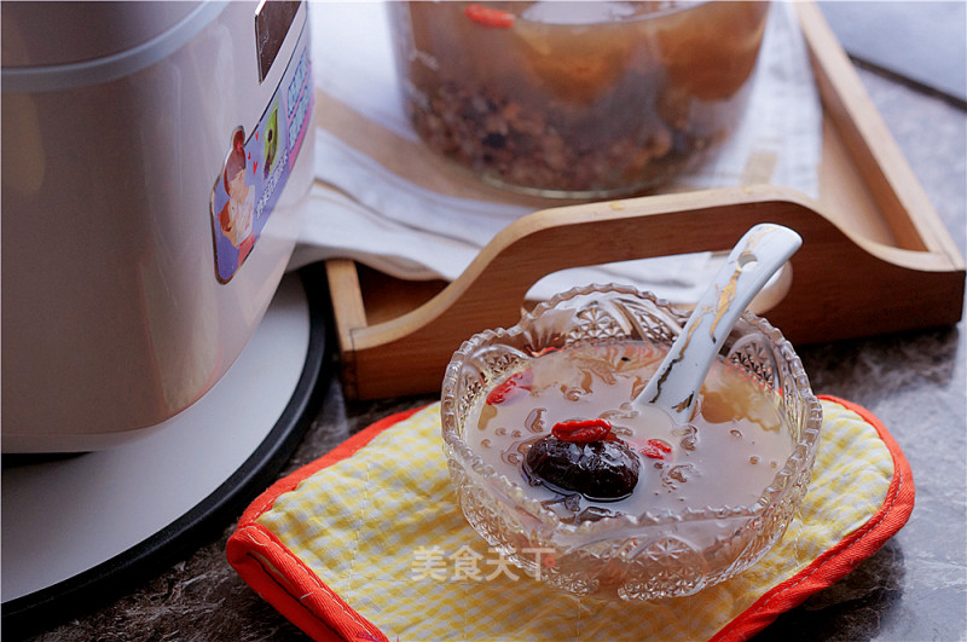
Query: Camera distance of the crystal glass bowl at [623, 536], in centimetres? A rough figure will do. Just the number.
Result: 48
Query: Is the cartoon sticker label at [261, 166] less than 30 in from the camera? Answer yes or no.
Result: yes
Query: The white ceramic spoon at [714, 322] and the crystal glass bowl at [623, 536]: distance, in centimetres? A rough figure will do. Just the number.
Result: 10
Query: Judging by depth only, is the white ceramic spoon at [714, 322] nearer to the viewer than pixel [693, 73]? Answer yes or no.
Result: yes
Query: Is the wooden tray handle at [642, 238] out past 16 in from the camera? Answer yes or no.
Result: yes
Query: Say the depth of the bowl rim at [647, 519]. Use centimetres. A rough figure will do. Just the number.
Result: 47
